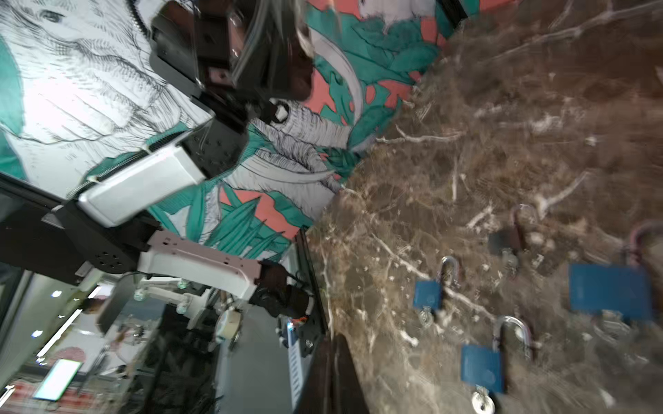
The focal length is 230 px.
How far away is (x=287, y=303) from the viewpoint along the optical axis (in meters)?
0.484

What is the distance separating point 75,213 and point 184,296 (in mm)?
1139

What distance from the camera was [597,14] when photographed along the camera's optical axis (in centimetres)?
32.9

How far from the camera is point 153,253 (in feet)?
1.236

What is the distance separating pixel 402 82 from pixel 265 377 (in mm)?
832

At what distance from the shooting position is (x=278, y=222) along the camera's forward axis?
2.599 ft

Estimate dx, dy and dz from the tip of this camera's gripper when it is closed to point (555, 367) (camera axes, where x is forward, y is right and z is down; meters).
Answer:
(0.112, 0.204, 0.077)

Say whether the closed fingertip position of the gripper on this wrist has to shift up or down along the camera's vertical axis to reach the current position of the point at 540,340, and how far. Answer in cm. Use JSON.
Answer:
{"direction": "down", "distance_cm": 6.2}

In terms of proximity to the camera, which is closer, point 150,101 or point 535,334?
point 535,334

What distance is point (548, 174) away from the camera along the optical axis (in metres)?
0.283

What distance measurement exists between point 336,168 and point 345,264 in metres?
0.341

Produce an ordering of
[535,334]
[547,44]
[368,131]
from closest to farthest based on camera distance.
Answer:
[535,334] < [547,44] < [368,131]

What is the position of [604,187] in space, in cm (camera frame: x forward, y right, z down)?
(23.7, 28.2, -2.7)

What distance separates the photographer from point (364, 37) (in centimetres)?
62.1

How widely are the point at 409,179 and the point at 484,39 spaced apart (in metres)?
0.337

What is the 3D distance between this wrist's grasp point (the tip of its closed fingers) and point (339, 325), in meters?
0.380

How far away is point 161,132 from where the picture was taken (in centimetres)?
61.0

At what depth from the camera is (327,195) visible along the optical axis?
791 millimetres

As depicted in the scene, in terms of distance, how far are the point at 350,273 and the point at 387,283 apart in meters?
0.105

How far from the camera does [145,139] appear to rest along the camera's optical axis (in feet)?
1.994

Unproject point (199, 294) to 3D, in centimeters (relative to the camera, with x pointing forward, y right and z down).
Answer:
(130.1, -72.2, 41.9)

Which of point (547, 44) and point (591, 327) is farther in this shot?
point (547, 44)

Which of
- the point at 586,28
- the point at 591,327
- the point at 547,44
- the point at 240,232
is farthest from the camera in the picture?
the point at 240,232

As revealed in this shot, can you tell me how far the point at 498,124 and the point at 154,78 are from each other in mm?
735

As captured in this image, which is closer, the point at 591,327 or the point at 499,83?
the point at 591,327

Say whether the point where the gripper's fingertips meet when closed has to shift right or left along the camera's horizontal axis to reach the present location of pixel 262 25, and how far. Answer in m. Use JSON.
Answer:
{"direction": "left", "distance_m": 0.042}

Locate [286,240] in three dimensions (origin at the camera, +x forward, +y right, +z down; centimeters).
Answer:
(83.2, -15.1, 8.8)
